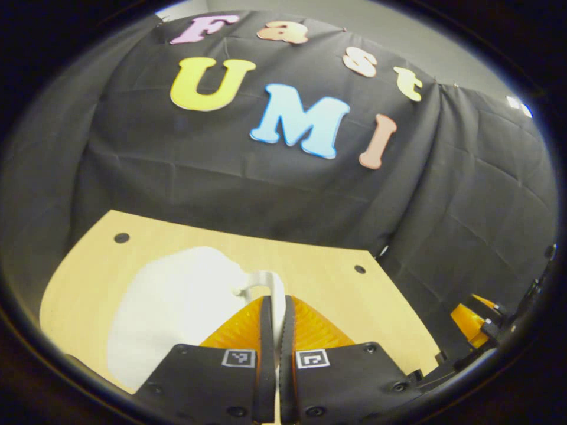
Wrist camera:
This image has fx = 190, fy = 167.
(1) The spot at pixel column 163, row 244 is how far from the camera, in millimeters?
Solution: Seen from the camera, the spot at pixel column 163, row 244 lies at a depth of 513 mm.
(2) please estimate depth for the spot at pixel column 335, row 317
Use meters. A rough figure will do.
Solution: Along the camera's viewing axis, the spot at pixel column 335, row 317 is 0.48 m out.
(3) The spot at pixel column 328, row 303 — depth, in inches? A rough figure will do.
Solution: The estimated depth of the spot at pixel column 328, row 303 from the camera is 21 in.
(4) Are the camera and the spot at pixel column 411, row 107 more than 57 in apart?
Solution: no
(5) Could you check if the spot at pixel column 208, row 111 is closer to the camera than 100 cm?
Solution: yes
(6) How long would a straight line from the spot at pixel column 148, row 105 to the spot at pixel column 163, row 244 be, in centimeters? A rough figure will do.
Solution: Straight-line distance, the spot at pixel column 148, row 105 to the spot at pixel column 163, row 244: 73 cm.
